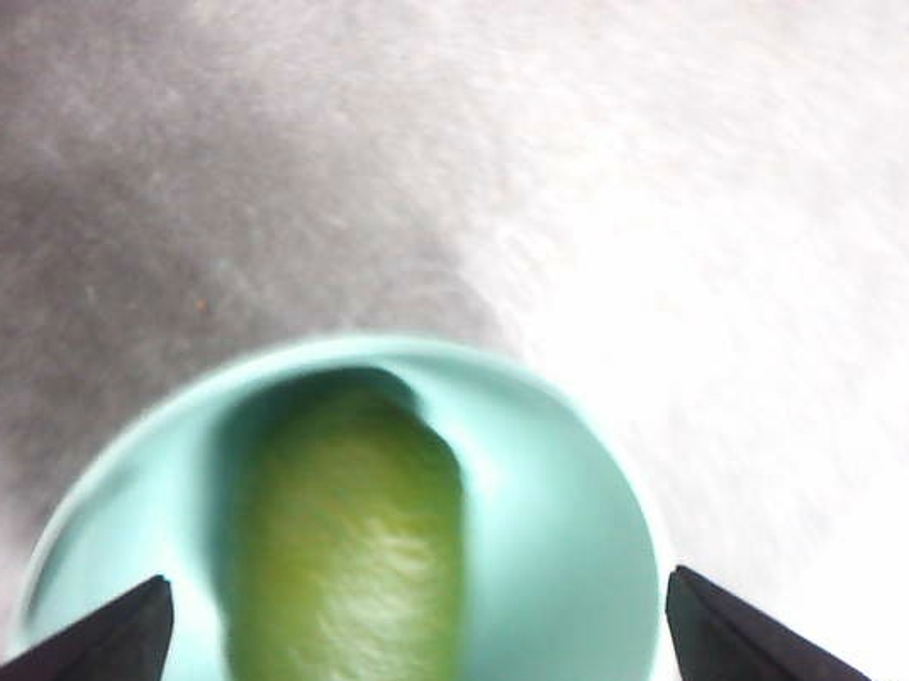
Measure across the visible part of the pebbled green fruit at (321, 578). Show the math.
Real span ≈ 4.6 cm
Edges: (229, 575), (462, 584)
Span in pixels = √((462 − 229)² + (584 − 575)²) = 233 px
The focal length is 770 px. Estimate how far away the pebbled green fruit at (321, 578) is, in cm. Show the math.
Depth = focal length × real span / span in pixels = 770 × 4.6 / 233 = 15.2 cm
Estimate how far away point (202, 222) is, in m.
0.170
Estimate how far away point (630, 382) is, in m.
0.203
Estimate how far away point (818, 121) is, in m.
0.202
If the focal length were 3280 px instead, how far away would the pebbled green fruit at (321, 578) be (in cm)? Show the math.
Depth = focal length × real span / span in pixels = 3280 × 4.6 / 233 = 64.8 cm
